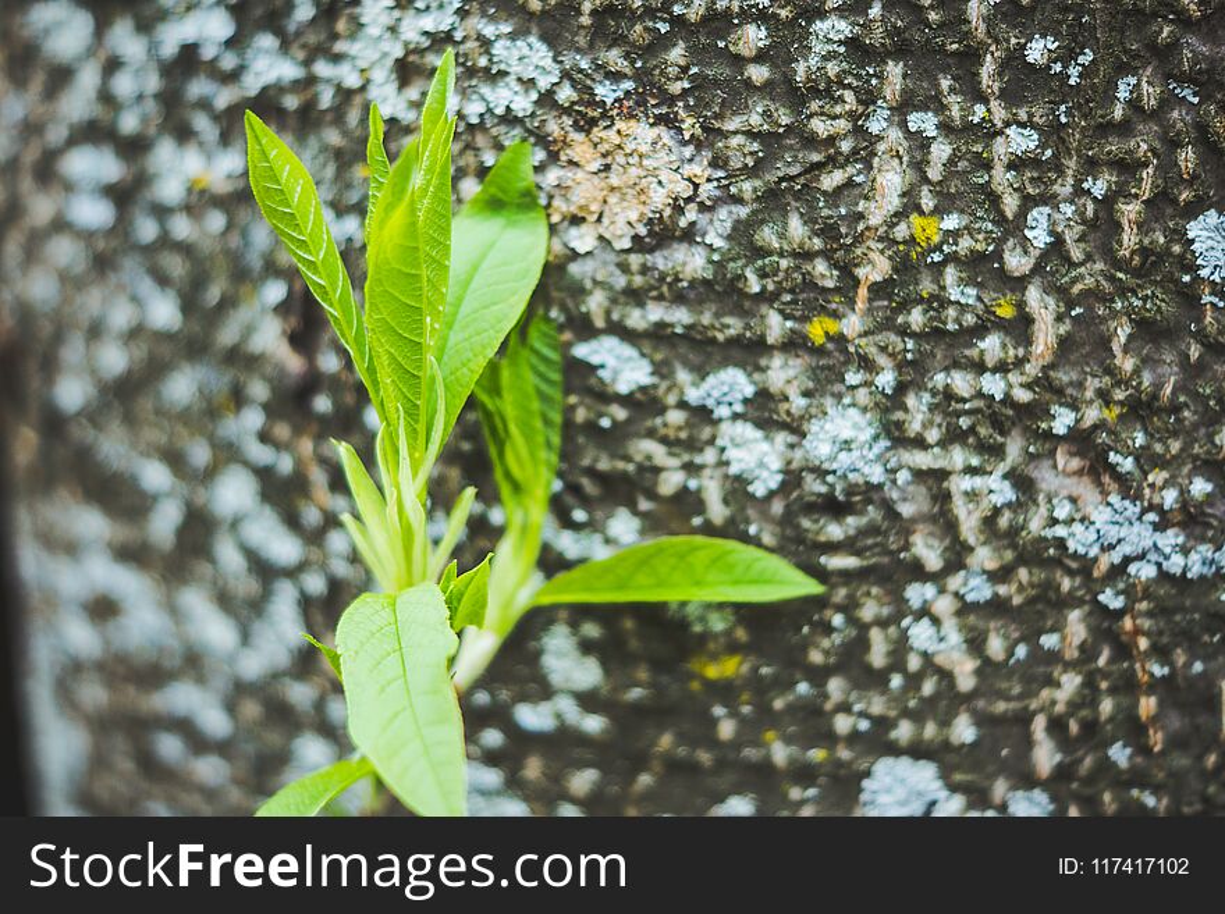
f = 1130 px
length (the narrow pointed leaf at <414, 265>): 0.050 meters
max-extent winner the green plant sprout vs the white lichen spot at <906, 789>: the green plant sprout
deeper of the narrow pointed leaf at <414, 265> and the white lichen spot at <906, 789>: the white lichen spot
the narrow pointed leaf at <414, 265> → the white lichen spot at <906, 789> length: 0.113 meters
